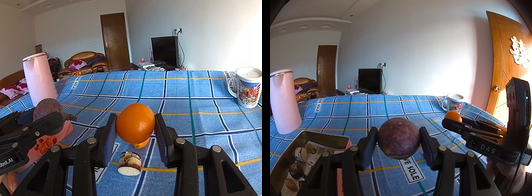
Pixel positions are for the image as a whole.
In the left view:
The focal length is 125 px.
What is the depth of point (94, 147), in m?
0.07
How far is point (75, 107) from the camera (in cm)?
37.5
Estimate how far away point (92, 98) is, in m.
0.43
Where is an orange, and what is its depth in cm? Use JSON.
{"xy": [135, 126], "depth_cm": 10.2}
